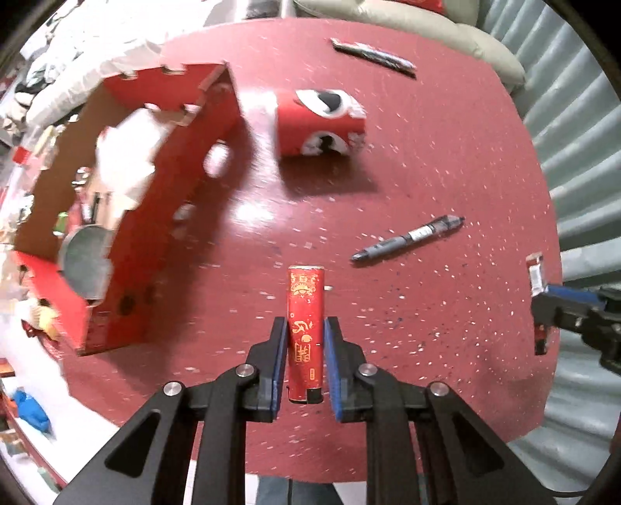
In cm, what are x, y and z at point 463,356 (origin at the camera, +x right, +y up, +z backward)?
(17.7, -10.2, -21.0)

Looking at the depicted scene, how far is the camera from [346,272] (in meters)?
0.223

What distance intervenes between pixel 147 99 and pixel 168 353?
0.357 m

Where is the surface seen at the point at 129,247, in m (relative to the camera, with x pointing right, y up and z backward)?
(-0.141, 0.014, -0.154)

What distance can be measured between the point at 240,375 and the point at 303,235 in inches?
6.59

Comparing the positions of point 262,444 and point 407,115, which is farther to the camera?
point 407,115

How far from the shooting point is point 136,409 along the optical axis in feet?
0.643

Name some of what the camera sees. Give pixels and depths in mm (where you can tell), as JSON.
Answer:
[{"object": "red lighter", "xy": [305, 310], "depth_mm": 117}, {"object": "cushion", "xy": [407, 23]}, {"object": "red speckled table", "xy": [427, 194], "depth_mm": 234}, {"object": "open red cardboard box", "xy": [129, 218], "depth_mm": 142}, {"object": "metal lid", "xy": [83, 257]}]

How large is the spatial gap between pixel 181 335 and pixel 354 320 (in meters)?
0.172

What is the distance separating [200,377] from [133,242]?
14.4cm

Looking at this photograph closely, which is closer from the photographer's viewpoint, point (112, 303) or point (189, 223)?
point (112, 303)

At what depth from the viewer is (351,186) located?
23.5 cm

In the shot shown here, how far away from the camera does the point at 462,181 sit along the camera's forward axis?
23.7 cm

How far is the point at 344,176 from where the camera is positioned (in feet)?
0.775

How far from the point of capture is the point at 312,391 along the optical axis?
0.115m

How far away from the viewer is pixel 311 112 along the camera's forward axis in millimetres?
181

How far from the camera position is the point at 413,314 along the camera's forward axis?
0.712 feet

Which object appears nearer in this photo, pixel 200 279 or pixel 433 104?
pixel 200 279
